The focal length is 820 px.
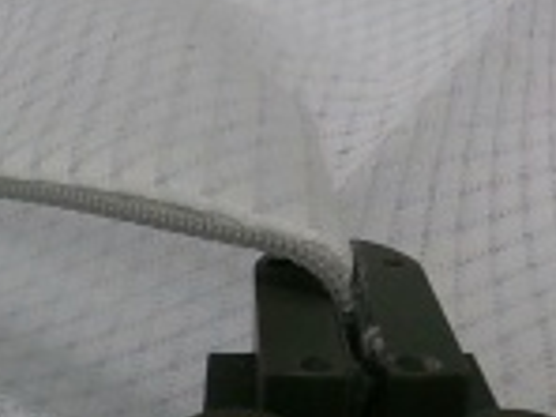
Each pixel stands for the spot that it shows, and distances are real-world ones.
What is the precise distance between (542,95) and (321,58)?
1.94 inches

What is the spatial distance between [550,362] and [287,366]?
72 millimetres

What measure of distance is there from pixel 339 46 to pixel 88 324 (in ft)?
0.318

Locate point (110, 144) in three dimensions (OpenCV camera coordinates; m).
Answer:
(-0.029, -0.011, 0.144)

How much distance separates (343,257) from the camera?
0.100m

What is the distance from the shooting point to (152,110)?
0.523 feet

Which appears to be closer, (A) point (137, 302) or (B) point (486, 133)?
(A) point (137, 302)

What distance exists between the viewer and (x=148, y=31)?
0.184 m

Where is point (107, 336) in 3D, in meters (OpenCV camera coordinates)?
(-0.026, 0.019, 0.122)

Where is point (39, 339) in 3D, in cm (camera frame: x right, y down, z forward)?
(-3.7, 2.0, 12.4)

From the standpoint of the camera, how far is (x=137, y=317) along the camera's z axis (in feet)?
0.409

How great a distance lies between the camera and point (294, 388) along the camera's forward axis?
0.258 feet

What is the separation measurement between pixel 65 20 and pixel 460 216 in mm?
100

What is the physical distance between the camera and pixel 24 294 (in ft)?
0.441

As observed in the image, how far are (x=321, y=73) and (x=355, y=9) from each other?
2.6 cm

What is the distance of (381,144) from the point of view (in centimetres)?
16.9

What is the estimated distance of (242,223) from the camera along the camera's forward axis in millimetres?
105

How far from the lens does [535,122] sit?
0.171 m

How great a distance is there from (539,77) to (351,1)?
0.166ft
